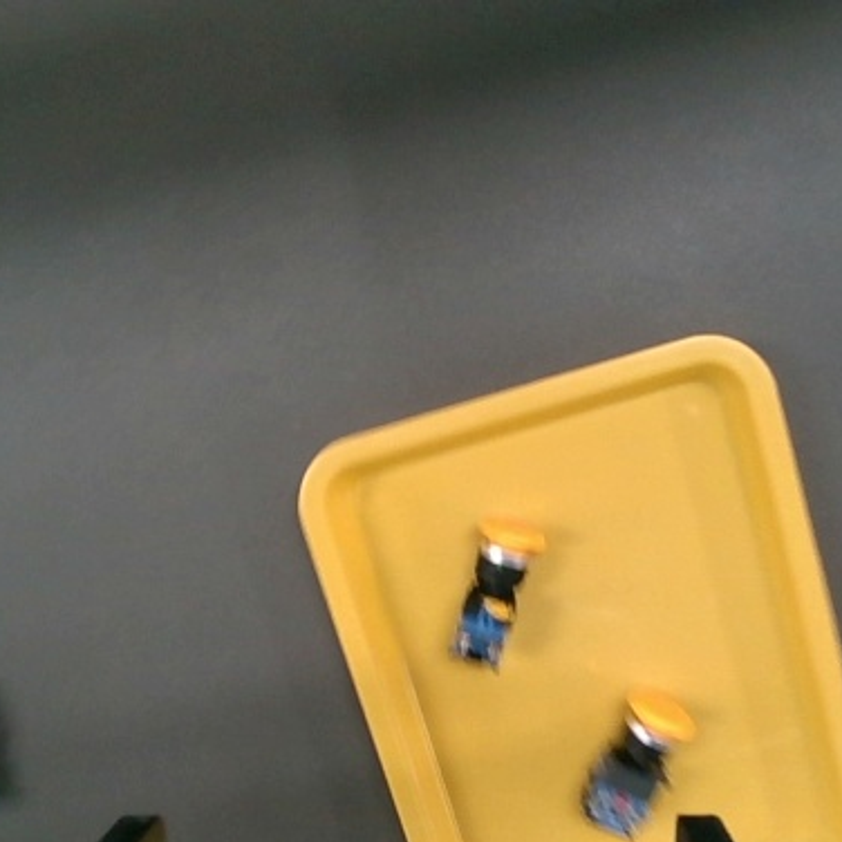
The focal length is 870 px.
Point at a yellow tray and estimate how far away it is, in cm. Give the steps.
Position in the image: (675, 583)
Edge pixels: (370, 727), (829, 605)
Apparent size = sqrt((829 - 370)^2 + (727 - 605)^2) = 475 px
True size ≈ 27.0 cm
Distance = focal length * true size / apparent size = 870 * 27.0 / 475 = 49.5 cm
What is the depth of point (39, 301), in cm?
51.1
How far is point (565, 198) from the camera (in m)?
0.473
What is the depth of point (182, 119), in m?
0.484
